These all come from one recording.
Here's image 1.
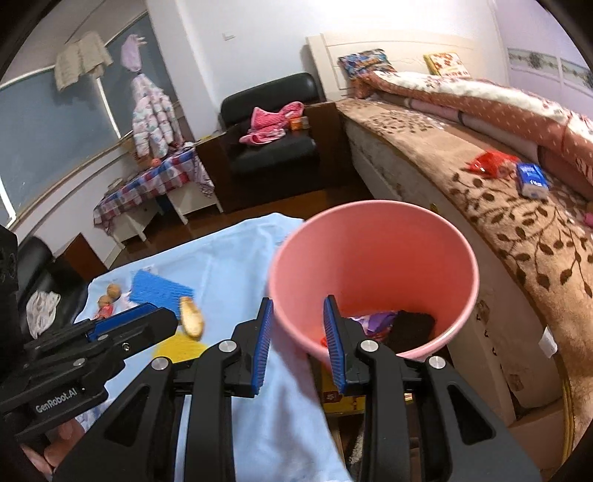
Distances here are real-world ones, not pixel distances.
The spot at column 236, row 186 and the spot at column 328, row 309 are 1.444m apart.
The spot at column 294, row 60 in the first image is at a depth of 1.452m.
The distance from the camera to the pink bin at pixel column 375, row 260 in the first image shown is 0.329m.
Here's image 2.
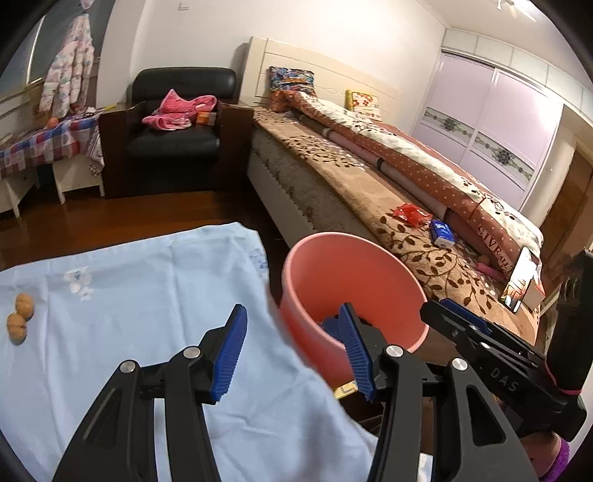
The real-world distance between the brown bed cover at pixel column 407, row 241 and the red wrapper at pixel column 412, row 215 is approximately 0.083m.
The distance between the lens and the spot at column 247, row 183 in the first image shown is 1.412m.
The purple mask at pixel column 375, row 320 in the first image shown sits 0.359m from the camera.
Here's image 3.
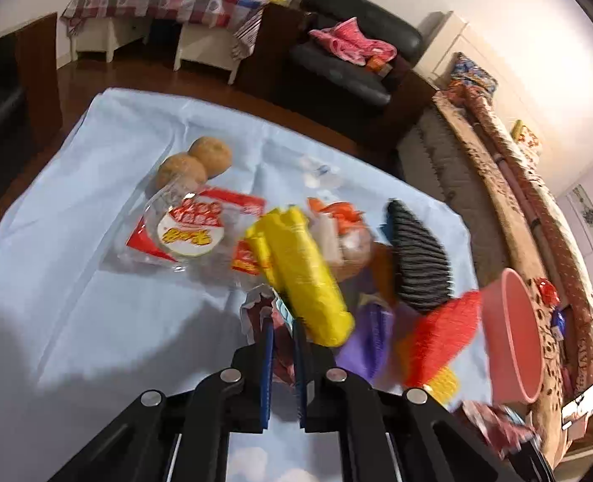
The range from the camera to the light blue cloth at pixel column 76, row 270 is 0.124m.
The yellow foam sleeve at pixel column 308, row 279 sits 0.147m from the camera.
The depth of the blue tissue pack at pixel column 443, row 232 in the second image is 0.471m.
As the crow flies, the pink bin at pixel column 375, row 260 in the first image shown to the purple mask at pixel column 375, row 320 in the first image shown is 0.112m.
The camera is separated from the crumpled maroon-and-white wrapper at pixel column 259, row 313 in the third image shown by 0.127m.
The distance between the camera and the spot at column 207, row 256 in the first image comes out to 0.363m.
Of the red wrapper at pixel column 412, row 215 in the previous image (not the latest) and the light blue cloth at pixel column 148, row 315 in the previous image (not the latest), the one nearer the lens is the light blue cloth.
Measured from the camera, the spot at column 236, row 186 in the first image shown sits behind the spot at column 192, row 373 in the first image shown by 1.362m.
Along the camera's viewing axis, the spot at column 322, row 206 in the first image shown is 1.296m out.
